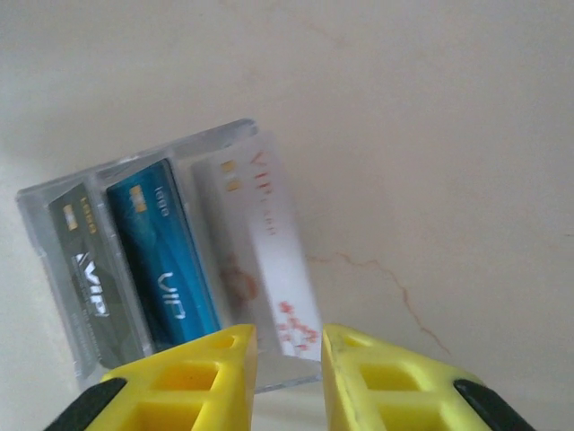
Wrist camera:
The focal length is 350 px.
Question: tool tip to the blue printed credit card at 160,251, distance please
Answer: About 7.5 cm

